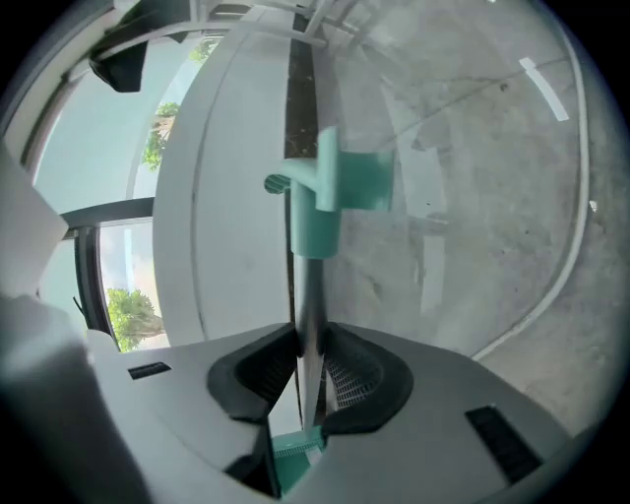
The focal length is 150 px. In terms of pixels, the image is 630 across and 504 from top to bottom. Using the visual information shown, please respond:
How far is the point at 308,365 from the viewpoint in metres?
0.097

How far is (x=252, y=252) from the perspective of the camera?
0.301 metres

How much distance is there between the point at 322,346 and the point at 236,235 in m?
0.284

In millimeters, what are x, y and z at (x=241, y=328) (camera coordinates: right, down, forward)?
(-167, 182, 298)

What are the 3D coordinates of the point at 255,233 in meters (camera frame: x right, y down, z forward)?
(-0.125, -0.033, 0.303)

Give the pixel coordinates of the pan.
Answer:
[340, 188]

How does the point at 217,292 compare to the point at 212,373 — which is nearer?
the point at 212,373

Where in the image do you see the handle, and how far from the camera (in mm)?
(307,296), 82 mm

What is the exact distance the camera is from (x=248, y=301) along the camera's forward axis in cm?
30.2

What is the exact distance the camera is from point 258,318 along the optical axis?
303 millimetres

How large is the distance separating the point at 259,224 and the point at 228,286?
0.154m

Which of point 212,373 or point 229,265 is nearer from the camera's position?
point 212,373

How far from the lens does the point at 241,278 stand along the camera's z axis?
0.300 m

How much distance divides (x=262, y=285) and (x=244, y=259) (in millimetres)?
68

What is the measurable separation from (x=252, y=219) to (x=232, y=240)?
64 mm

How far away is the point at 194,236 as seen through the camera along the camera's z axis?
291 millimetres

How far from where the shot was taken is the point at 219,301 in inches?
11.68

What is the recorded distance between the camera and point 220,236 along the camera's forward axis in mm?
297
